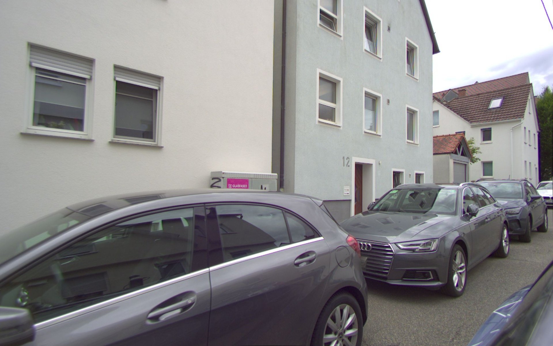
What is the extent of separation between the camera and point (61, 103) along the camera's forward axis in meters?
4.64

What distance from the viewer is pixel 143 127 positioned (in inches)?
211

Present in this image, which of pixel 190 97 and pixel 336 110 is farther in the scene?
pixel 336 110

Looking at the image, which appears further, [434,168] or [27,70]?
[434,168]

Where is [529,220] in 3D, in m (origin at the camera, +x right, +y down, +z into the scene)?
(5.88, 1.11, 6.55)

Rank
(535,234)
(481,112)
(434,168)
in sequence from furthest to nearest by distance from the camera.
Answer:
(481,112) > (434,168) > (535,234)

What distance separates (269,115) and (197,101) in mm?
1918

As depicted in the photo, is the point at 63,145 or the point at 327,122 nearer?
the point at 63,145

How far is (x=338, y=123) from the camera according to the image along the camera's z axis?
8.71 meters

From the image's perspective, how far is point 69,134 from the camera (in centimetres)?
455

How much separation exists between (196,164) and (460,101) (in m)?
27.8

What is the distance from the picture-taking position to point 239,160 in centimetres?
645

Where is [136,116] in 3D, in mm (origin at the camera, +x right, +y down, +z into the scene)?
(-2516, -941, 5267)

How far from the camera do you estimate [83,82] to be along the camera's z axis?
4813 mm

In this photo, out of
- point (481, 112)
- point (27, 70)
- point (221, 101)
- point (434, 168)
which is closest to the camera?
point (27, 70)

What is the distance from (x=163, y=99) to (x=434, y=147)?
12333 mm

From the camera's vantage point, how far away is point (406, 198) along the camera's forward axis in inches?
238

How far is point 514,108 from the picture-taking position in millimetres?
21278

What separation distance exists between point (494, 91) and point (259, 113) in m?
26.1

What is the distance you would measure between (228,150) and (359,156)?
497cm

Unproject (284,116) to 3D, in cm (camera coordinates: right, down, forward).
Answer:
(31, -141, 786)

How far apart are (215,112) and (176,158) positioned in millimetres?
1295

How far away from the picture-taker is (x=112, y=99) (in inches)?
192
